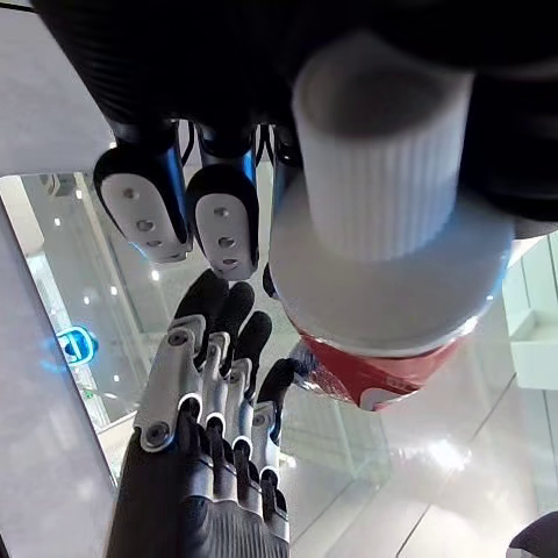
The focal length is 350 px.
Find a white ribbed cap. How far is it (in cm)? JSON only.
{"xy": [381, 115], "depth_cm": 4.8}
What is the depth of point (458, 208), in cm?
7.0
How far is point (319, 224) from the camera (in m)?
0.07
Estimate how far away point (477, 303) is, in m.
0.07
